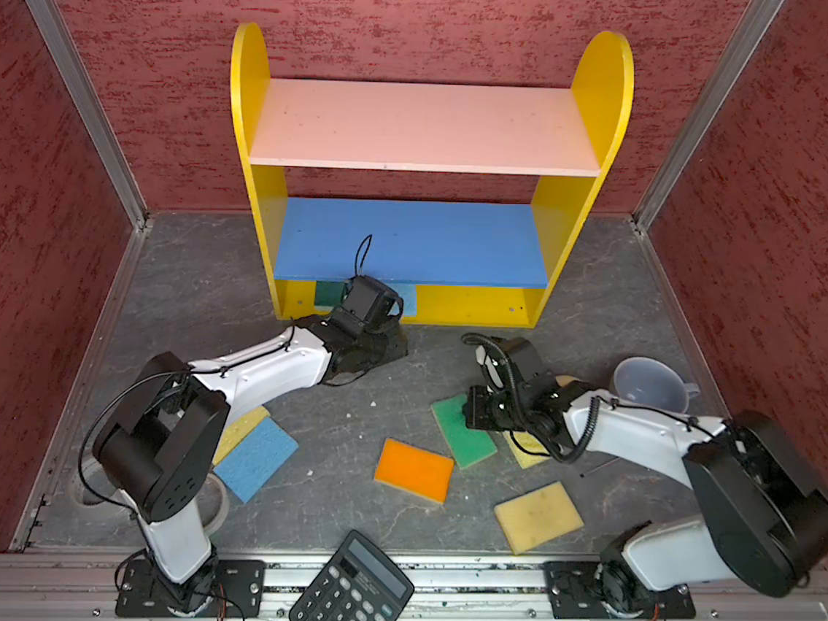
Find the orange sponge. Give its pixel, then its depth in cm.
(413, 470), 85.6 cm
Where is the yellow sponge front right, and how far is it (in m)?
(530, 520), 0.805 m
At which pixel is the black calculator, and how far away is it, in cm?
(345, 615), 71.4 cm
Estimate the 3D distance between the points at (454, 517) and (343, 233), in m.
0.522
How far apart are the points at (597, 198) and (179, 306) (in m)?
0.801
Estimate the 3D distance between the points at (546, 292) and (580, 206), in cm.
21.9
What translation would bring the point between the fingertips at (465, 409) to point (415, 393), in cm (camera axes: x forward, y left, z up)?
3.4, 8.3, 1.9
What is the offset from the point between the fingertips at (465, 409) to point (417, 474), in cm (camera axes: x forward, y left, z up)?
-6.6, 8.9, -8.8
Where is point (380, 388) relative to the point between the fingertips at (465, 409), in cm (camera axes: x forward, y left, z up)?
4.2, 14.7, 2.6
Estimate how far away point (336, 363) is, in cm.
65.9
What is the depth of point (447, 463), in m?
0.864
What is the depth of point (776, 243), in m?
0.878
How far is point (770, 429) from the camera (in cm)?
47.5
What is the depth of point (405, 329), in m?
1.039
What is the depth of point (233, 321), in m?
1.051
